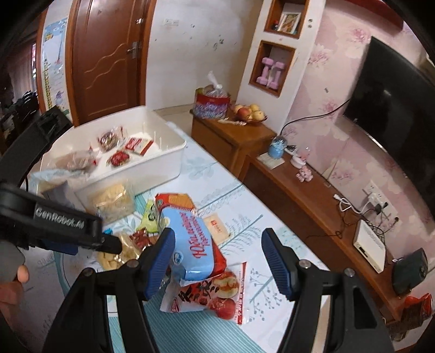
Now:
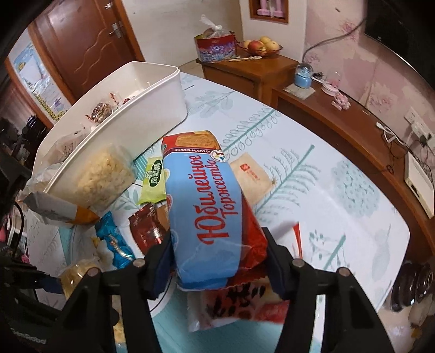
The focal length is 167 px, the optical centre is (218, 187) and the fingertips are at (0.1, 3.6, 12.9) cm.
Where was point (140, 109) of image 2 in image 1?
[152, 164]
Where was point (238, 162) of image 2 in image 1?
[209, 218]
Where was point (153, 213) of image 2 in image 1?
[146, 236]
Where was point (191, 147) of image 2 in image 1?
[179, 206]
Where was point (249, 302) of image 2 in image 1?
[208, 293]
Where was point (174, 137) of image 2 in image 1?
[167, 195]
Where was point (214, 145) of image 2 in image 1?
[192, 206]
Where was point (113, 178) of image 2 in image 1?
[122, 206]
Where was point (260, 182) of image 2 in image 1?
[222, 234]
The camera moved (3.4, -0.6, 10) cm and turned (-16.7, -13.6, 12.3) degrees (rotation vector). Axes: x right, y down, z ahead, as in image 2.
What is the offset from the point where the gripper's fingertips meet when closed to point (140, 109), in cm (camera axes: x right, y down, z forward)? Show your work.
Match in image 1: (152, 164)
Lens distortion: too large to triangulate
Estimated depth ≈ 17.4 cm
Right of the camera ≈ -9.7 cm
Down from the camera ≈ -9.7 cm
Offset = (right, down, depth) − fingertips = (-9.7, -9.7, 17.4) − (0.1, 3.6, 12.9) = (-9.8, -13.3, 4.5) cm
Between the fingers? no
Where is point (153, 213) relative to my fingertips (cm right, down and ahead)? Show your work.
Match in image 1: (146, 236)
Lens distortion: significant, but it mostly cancels in the depth
Without the rotation = (146, 236) rotated by (16.7, 13.6, -12.3) degrees = (197, 193)
Disparity in x = 197 − 153 = 44 px
Pixels from centre = 197 − 218 = -21 px
Depth = (focal length × move right − pixels from centre × move ahead) ÷ disparity = (167 × 3.4 − (-21) × 10) ÷ 44 = (567.8 − (-210)) ÷ 44 = 777.8 ÷ 44 = 17.7 cm
Right of the camera ≈ -7.4 cm
Down from the camera ≈ 3.0 cm
Offset = (right, down, depth) − fingertips = (-7.4, 3.0, 17.7) − (0.1, 3.6, 12.9) = (-7.5, -0.6, 4.8) cm
Between the fingers? no
